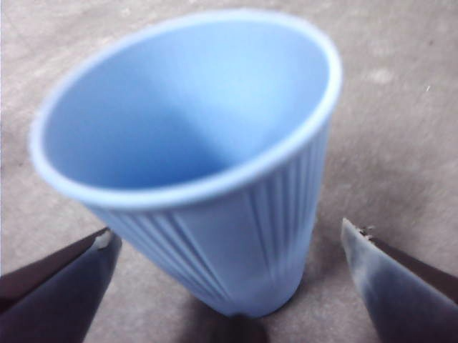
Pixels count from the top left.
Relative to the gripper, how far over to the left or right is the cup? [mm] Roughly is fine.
Lining my fingers up with the cup takes a sideways move of 21 mm left.
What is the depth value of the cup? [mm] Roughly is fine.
The camera sees the cup at a depth of 141 mm.
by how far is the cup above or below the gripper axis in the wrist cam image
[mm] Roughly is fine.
In the wrist view, the vertical jog that puts the tool tip in line with the cup is 36 mm up.
